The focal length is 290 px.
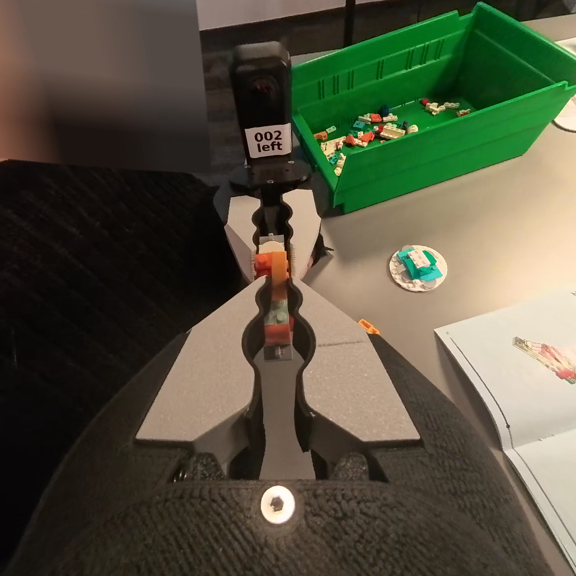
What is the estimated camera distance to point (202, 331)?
0.095 metres

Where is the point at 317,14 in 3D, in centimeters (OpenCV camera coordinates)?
(20.6, -201.9, 229.5)

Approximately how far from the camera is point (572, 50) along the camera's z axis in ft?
1.690

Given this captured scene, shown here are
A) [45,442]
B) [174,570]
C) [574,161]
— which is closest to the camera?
[174,570]

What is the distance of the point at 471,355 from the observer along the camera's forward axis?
28.6 cm

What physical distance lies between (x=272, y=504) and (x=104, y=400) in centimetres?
22.5

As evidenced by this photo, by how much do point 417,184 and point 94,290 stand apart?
0.396m

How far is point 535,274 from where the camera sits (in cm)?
33.1

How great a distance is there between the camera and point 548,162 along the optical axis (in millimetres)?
409

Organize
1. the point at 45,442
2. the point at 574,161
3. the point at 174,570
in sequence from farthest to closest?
the point at 574,161 → the point at 45,442 → the point at 174,570

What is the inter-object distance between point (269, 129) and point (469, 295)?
273 millimetres

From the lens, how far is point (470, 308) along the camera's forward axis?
321 mm

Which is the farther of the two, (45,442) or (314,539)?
(45,442)

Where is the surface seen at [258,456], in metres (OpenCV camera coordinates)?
(-0.030, 0.167, 0.271)

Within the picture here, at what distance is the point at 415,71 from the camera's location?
0.477 metres

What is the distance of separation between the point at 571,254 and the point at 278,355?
379mm

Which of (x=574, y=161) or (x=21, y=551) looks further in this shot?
(x=574, y=161)

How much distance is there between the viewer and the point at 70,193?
0.637ft

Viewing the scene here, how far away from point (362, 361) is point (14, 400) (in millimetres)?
224

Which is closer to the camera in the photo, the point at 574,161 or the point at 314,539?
the point at 314,539

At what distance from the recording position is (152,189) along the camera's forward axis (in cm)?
25.8

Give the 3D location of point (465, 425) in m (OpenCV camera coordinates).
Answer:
(0.041, 0.033, 0.067)

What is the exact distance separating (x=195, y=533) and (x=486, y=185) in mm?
488
